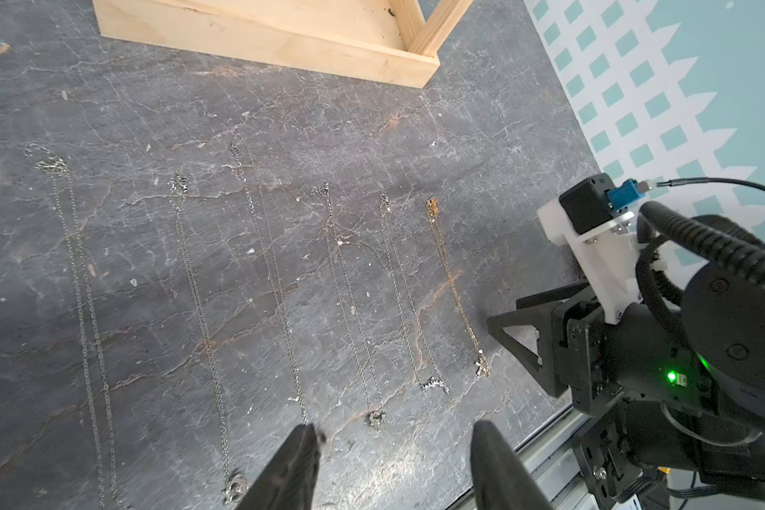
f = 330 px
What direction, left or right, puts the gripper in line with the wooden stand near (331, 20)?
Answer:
left
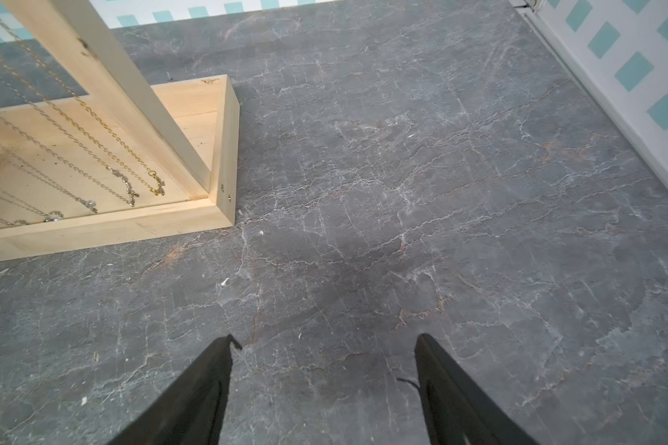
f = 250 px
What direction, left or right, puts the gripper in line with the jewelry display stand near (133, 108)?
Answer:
left
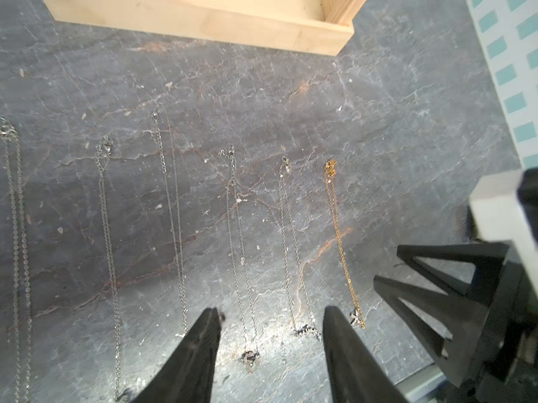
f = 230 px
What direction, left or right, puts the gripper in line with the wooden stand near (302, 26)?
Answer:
right
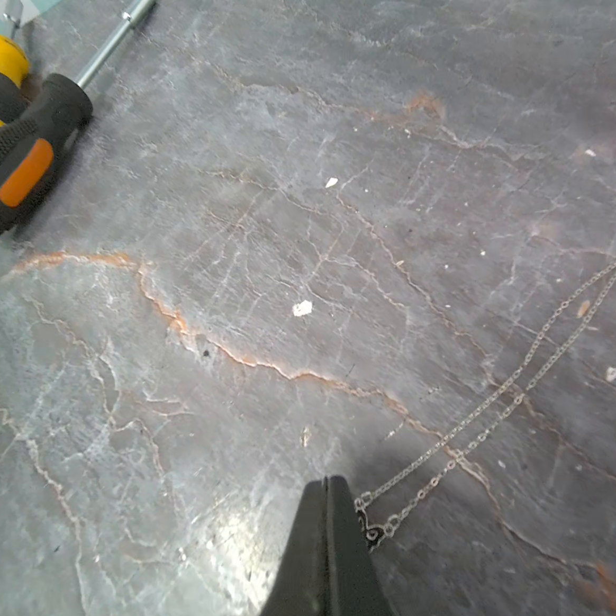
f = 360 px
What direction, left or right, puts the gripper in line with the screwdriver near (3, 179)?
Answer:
left
